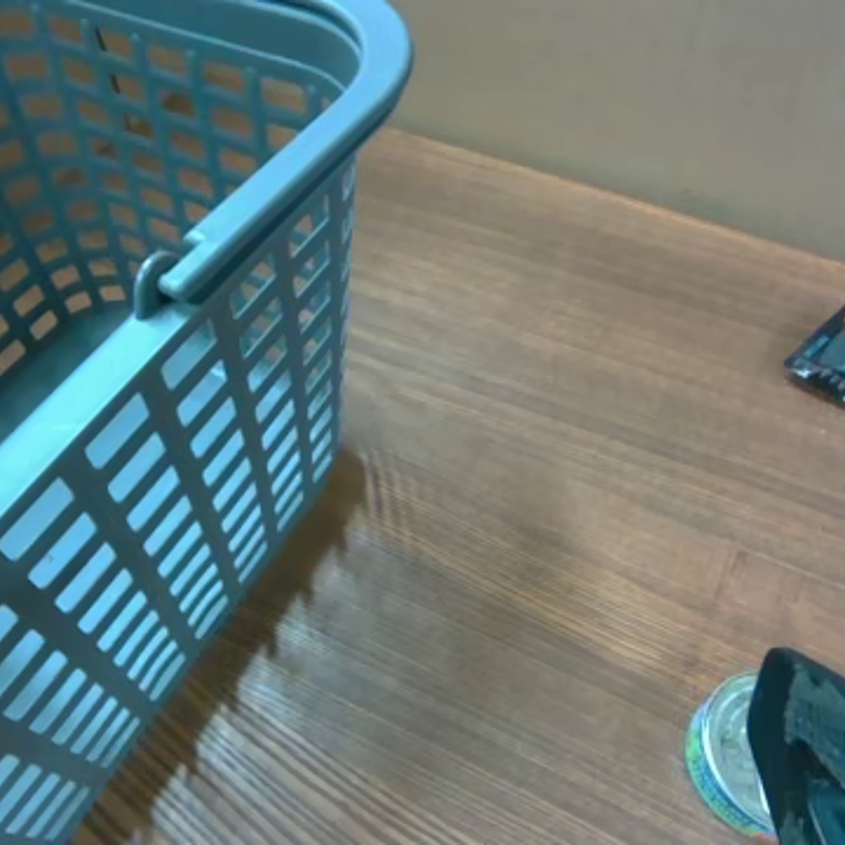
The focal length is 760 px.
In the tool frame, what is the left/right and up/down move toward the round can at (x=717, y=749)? right by 16.6 centimetres, down by 22.7 centimetres
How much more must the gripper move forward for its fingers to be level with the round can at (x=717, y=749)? 18.6 centimetres
